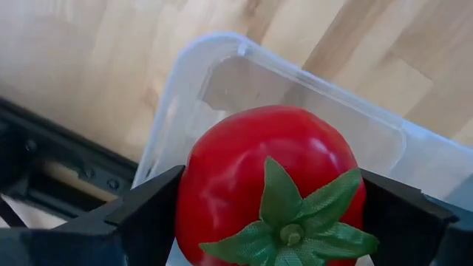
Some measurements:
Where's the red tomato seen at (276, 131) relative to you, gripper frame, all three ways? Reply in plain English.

The move is 0.2 cm to the right, 3.0 cm up and 2.4 cm back.

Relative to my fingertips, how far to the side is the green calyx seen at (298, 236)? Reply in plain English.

Roughly 0.6 cm to the right.

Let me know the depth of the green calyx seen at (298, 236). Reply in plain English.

I'd say 6.6 cm.

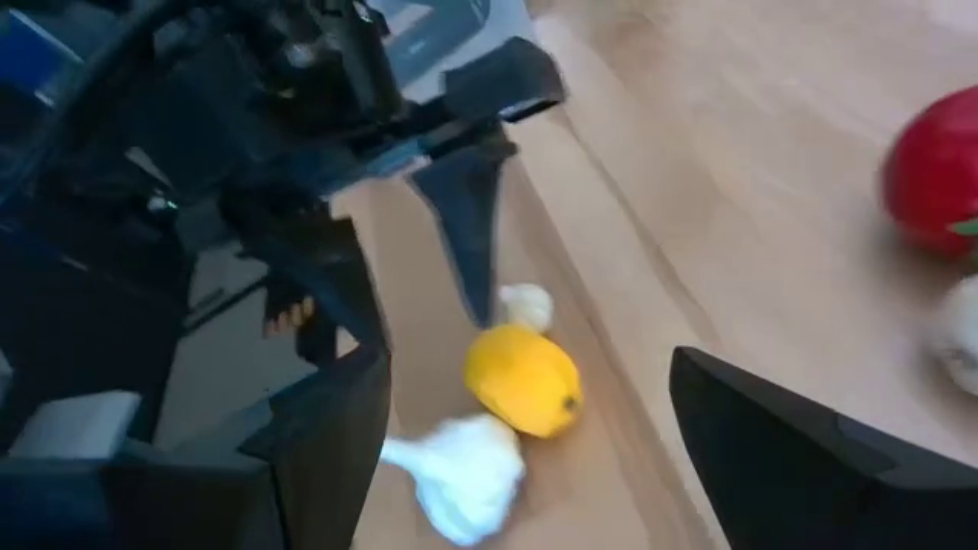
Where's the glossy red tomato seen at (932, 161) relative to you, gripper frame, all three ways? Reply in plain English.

The move is 15.0 cm to the right, 3.3 cm up and 8.7 cm forward.

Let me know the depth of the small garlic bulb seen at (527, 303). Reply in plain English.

I'd say 28.0 cm.

